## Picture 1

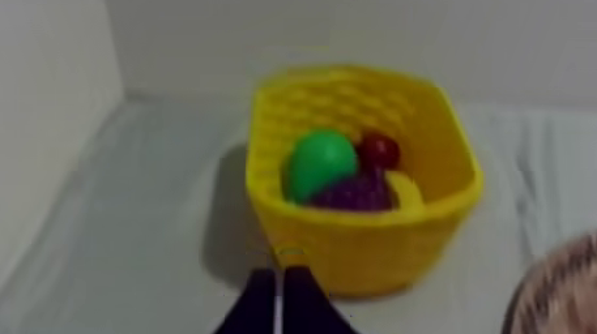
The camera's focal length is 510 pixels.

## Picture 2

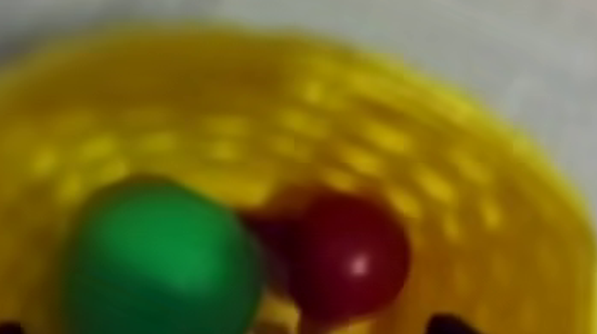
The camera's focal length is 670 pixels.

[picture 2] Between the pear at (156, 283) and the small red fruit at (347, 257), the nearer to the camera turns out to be the pear.
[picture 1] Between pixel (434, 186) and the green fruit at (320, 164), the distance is 116 mm.
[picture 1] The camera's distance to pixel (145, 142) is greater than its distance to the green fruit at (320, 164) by 161 mm.
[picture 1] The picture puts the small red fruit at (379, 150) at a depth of 537 mm.
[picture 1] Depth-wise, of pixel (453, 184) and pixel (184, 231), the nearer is pixel (453, 184).
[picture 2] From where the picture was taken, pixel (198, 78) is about 200 mm away.
